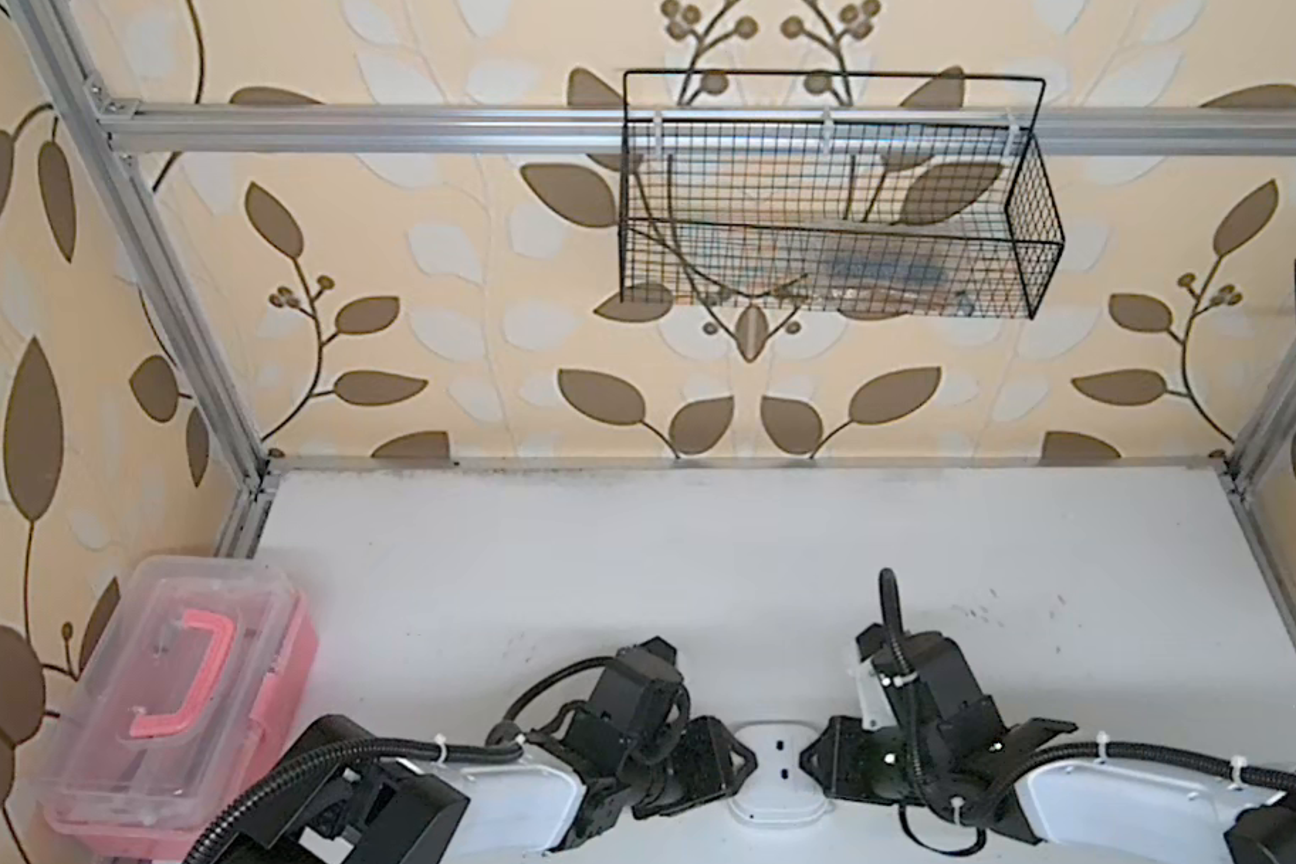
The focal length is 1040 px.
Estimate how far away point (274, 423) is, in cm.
123.6
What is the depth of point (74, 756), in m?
0.894
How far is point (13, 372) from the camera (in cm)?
85.2
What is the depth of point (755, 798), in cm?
92.2
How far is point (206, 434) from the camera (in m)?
1.199
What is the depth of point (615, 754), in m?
0.761
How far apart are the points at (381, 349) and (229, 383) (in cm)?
19.2
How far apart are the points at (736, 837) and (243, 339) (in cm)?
74.9
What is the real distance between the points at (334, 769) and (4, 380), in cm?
55.5
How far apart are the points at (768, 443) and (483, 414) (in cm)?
33.7
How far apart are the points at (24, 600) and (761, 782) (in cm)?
63.8
